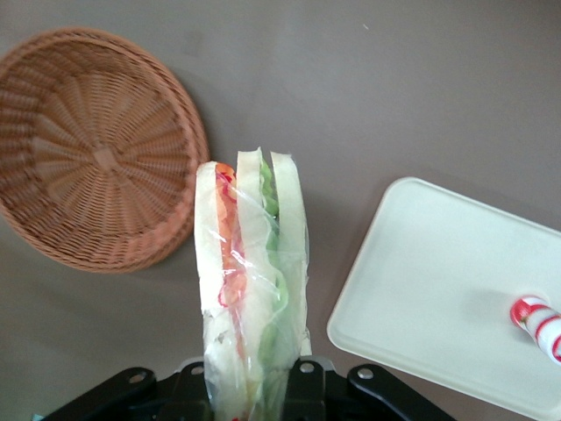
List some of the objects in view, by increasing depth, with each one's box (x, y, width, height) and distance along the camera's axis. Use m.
- red and white bottle: [510, 296, 51, 69], 0.434 m
- brown wicker basket: [0, 28, 209, 245], 0.445 m
- white plastic tray: [328, 178, 233, 243], 0.475 m

